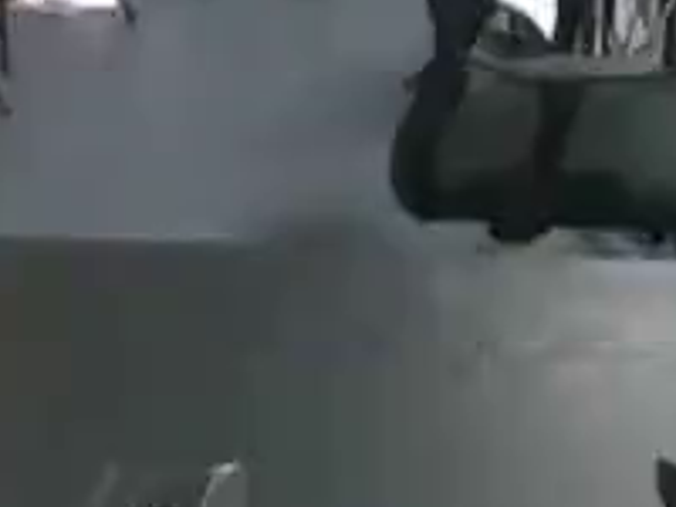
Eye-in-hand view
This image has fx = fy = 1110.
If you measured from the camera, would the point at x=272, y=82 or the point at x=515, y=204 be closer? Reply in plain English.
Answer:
Of the two, the point at x=272, y=82 and the point at x=515, y=204, the one nearest the camera is the point at x=515, y=204.
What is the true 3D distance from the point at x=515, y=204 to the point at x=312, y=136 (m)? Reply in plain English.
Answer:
The distance from the point at x=515, y=204 to the point at x=312, y=136 is 1.64 meters.
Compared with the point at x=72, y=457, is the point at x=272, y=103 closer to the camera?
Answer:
No.
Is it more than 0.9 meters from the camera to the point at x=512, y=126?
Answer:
Yes.
